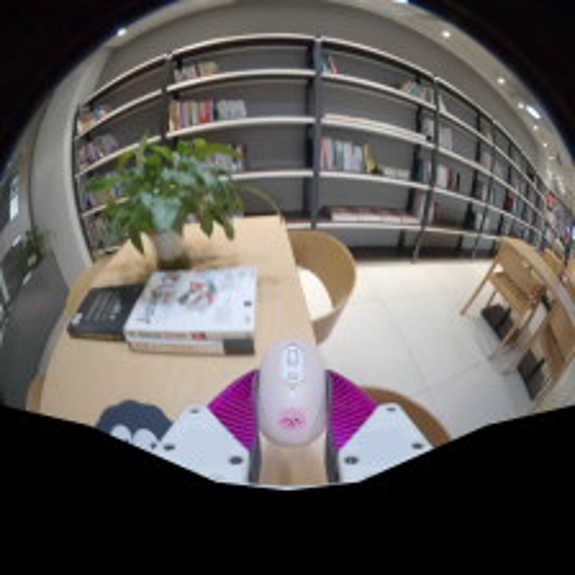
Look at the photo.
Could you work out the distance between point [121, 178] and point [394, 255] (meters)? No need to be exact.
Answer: approx 2.3 meters
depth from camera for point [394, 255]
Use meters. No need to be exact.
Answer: 2.2 meters or so.
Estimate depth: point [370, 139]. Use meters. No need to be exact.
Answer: About 1.6 meters from the camera.
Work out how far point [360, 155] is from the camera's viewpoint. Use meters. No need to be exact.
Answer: It's 1.6 meters away.
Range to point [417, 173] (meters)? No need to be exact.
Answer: The depth is 1.8 meters.
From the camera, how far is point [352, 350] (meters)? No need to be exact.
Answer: I'd estimate 1.3 meters.
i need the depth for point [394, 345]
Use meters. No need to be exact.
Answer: It's 1.3 meters away.
